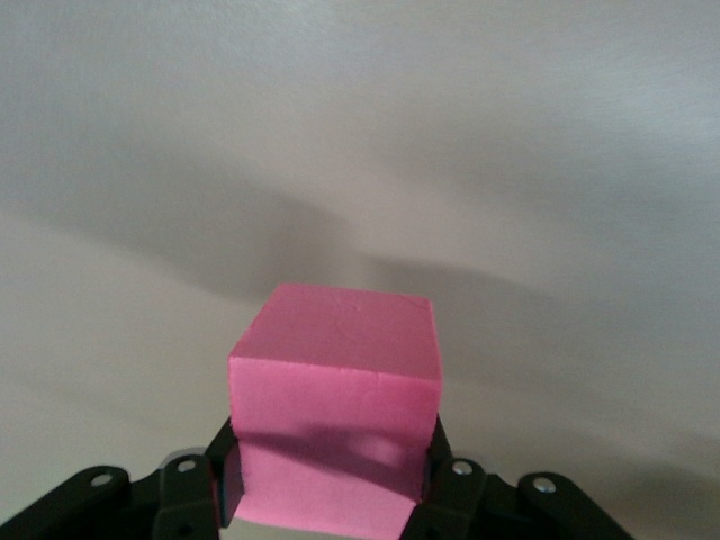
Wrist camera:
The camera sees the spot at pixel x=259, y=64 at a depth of 203 millimetres.
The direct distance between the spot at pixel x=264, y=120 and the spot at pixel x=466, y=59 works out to 99 millimetres.
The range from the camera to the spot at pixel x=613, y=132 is 201 millimetres.
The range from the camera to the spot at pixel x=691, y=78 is 188 millimetres.
